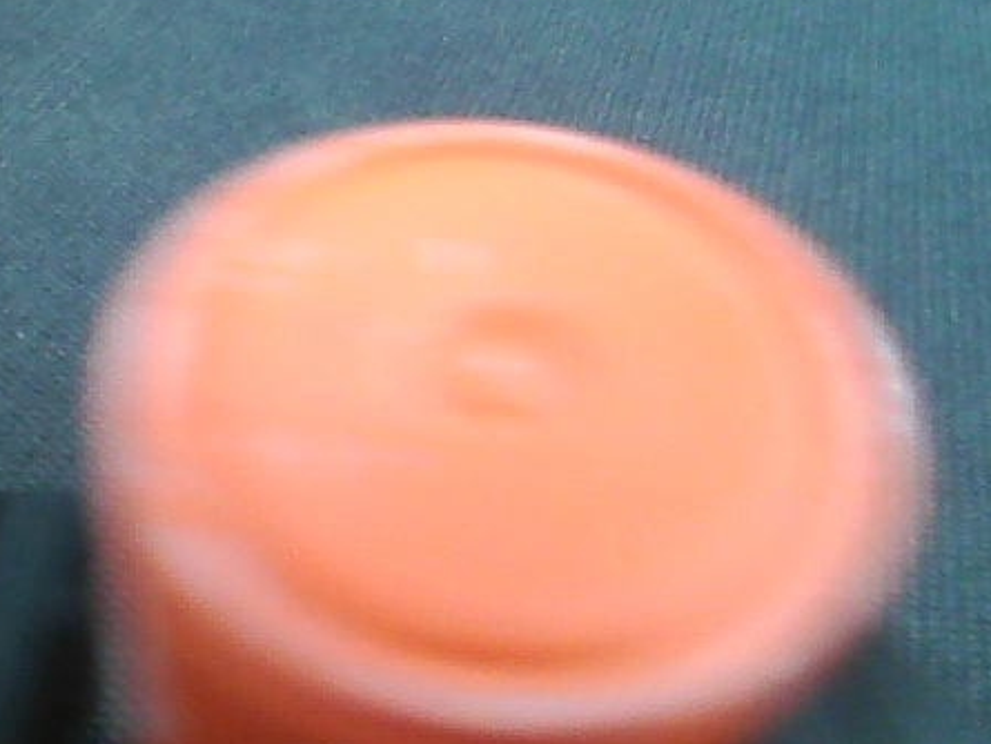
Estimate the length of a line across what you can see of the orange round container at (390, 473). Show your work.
Actual size ≈ 10.9 cm
Edge pixels: (92, 473), (923, 473)
Size in pixels = 923 - 92 = 831 px
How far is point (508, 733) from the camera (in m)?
0.061
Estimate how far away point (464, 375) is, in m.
0.073
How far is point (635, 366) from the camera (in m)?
0.074
